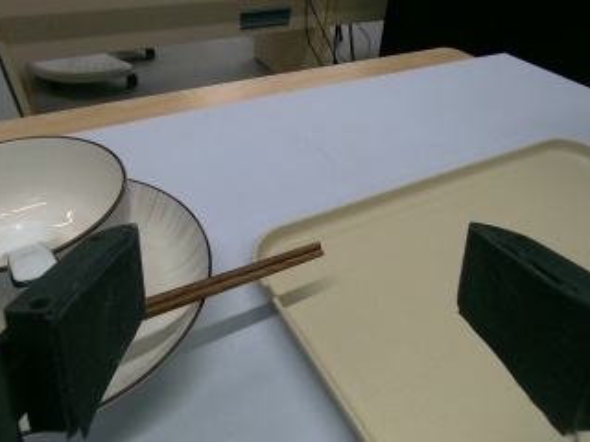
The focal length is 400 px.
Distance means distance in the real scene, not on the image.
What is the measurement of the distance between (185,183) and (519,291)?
0.29 m

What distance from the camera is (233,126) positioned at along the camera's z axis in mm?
414

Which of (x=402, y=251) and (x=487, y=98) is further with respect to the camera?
(x=487, y=98)

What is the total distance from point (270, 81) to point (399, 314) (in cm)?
39.9

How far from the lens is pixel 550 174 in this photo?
0.40 meters

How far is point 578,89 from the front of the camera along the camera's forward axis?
58.2cm

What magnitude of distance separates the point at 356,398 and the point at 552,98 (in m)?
0.52

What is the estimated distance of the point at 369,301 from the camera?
26.1cm

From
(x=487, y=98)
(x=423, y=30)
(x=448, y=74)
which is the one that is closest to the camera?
(x=487, y=98)

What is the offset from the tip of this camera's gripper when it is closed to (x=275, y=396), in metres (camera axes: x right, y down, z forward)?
(-0.010, 0.085, 0.095)

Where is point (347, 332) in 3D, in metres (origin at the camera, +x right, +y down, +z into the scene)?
(0.031, 0.066, 0.241)

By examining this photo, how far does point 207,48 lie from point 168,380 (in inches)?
88.18

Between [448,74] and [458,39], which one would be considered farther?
[458,39]

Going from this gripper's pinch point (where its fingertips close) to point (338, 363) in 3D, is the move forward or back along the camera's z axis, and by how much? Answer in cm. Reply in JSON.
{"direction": "forward", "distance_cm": 11.2}

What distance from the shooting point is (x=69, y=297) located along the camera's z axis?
0.06 metres

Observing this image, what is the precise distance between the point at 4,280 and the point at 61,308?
0.459 feet

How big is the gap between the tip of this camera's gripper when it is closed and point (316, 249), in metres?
0.13

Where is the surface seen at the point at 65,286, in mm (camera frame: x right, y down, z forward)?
(-39, 11, 64)

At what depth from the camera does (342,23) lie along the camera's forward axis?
1.64m

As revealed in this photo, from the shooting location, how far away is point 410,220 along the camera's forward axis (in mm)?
326

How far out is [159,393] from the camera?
20.2 cm

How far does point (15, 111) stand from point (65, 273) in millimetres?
1427

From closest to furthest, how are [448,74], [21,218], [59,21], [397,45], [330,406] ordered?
[330,406]
[21,218]
[448,74]
[59,21]
[397,45]

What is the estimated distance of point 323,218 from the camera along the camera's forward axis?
1.005 feet

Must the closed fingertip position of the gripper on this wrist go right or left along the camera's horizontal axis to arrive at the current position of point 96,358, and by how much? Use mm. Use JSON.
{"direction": "left", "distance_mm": 35}

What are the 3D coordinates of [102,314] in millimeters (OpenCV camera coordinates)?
(-36, 17, 72)

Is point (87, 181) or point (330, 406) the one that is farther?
point (87, 181)
